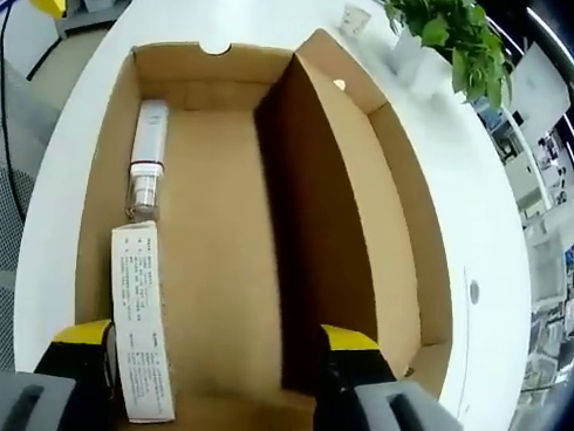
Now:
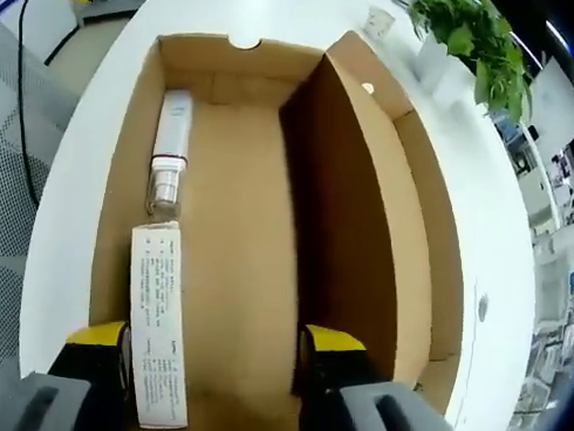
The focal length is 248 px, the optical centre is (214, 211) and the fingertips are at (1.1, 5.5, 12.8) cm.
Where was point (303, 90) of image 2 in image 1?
[275, 91]
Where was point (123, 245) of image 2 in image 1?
[104, 247]
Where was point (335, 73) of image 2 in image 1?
[304, 72]
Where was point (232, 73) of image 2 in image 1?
[204, 79]
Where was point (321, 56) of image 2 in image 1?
[291, 57]
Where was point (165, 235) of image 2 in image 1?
[143, 235]
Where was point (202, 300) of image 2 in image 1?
[183, 296]
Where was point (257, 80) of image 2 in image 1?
[228, 84]
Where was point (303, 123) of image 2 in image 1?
[277, 123]
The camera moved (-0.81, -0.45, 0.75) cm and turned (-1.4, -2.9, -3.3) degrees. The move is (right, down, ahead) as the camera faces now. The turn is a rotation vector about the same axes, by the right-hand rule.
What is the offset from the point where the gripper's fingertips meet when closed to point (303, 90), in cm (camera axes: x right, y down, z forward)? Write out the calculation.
In image 1: (275, 91)
Lens distortion: too large to triangulate
Depth by eye ≈ 22.0 cm
Right of the camera ≈ 9.2 cm
Down from the camera ≈ -12.4 cm
Offset = (right, down, depth) - fingertips = (9.2, -12.4, 22.0) - (1.1, 5.5, 12.8) = (8.1, -17.9, 9.2) cm
Between the fingers? no
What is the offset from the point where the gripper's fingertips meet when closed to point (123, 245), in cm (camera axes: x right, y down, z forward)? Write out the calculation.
In image 1: (104, 247)
Lens distortion: too large to triangulate
Depth by eye ≈ 14.3 cm
Right of the camera ≈ -5.5 cm
Down from the camera ≈ 2.1 cm
Offset = (right, down, depth) - fingertips = (-5.5, 2.1, 14.3) - (1.1, 5.5, 12.8) = (-6.6, -3.4, 1.5) cm
Between the fingers? no
